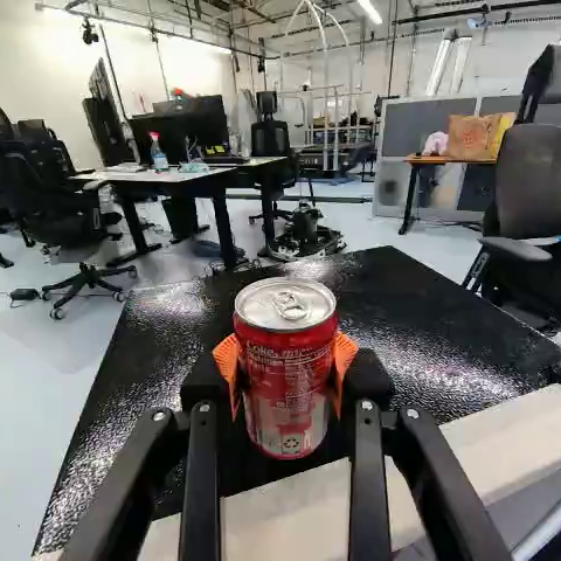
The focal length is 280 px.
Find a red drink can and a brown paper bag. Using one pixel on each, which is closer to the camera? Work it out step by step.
Red drink can: pixel (289, 375), depth: about 14.7 cm
Brown paper bag: pixel (471, 137), depth: about 223.0 cm
Compare the depths: 14.7 < 223.0
Closer: red drink can
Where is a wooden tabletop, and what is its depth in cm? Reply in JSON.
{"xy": [428, 159], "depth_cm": 249.6}
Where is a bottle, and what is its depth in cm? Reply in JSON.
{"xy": [157, 152], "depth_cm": 182.1}
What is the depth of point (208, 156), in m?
2.022
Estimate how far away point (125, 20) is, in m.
4.718
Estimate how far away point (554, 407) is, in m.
0.223
